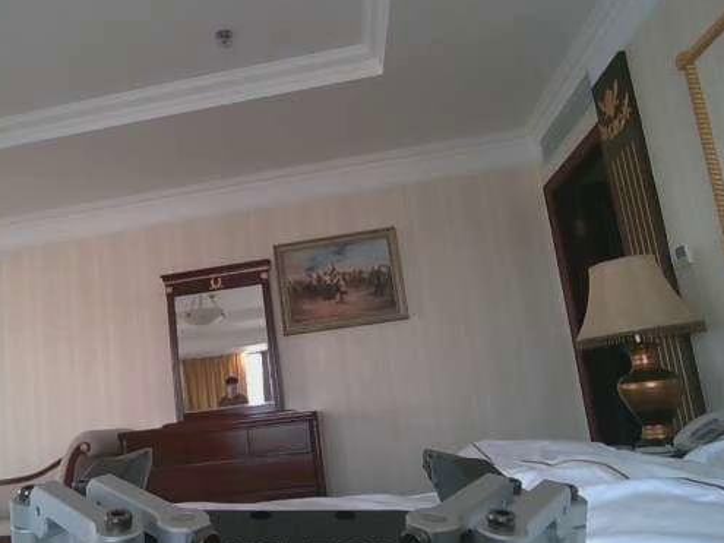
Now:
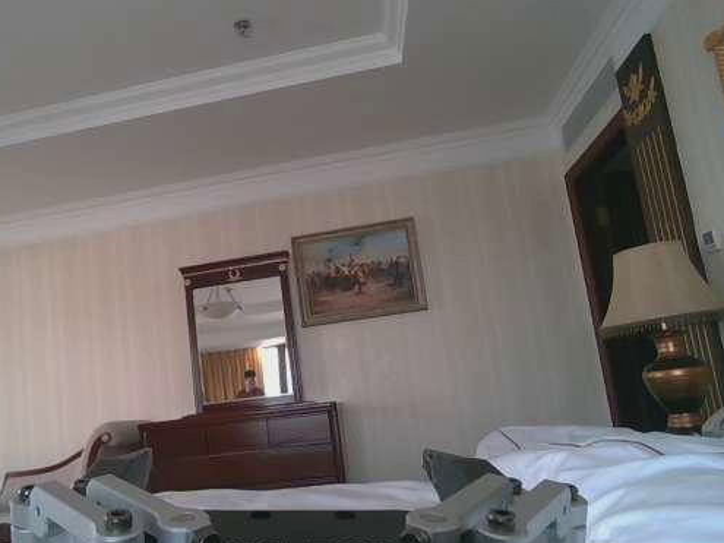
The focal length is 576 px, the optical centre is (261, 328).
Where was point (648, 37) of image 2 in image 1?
[623, 54]
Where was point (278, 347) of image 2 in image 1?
[261, 354]
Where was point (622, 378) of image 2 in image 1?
[599, 388]
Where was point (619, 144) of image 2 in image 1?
[596, 156]
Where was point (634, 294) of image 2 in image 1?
[609, 307]
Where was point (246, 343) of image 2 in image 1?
[228, 349]
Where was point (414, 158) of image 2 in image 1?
[396, 168]
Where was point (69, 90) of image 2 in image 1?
[49, 96]
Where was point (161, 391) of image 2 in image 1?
[142, 399]
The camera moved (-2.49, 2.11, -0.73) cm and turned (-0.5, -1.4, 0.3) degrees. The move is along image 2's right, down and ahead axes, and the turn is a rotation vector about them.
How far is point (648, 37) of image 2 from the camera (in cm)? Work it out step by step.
Match in image 1: (623, 54)
Lens distortion: small
With the camera's turn undone = (623, 54) rotated by (0.5, 1.4, -0.3) degrees = (643, 41)
Parallax in x = 643 − 648 = -5 px, too small to triangulate
Depth ≈ 237.4 cm
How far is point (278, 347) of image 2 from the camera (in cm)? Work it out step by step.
Match in image 1: (261, 354)
Lens distortion: small
With the camera's turn undone = (261, 354) rotated by (0.5, 1.4, -0.3) degrees = (275, 349)
Parallax in x = 275 − 278 = -3 px, too small to triangulate
Depth ≈ 365.2 cm
